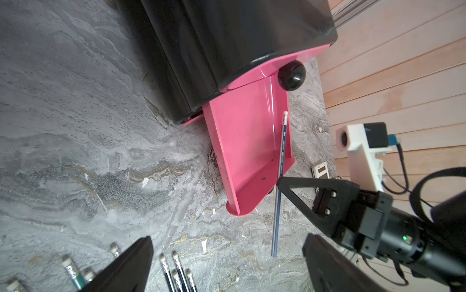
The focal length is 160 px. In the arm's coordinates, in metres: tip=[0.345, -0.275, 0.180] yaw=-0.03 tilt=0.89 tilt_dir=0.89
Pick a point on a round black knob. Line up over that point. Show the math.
Round black knob: pixel (292, 73)
Going straight down, the gripper lands at: (158, 208)
Offset right in the image ≈ 0.089 m
Offset up in the image ≈ 0.141 m
Image right, in the arm's axes = (cos(yaw), sin(yaw)) = (cos(-0.03), sin(-0.03)) = (1.000, -0.030)
Image up, in the arm's axes = (-sin(yaw), cos(yaw)) = (0.030, 1.000)
Move = offset right * image right + offset up * image up = 0.089 * (1.000, -0.030) + 0.141 * (0.030, 1.000) = (0.093, 0.138) m
Target = tip + move = (0.345, -0.275) + (0.093, 0.138) = (0.438, -0.137) m
Length of the move = sqrt(0.093^2 + 0.138^2) = 0.166 m
Lined up already (within 0.02 m)? 0.166 >= 0.02, so no
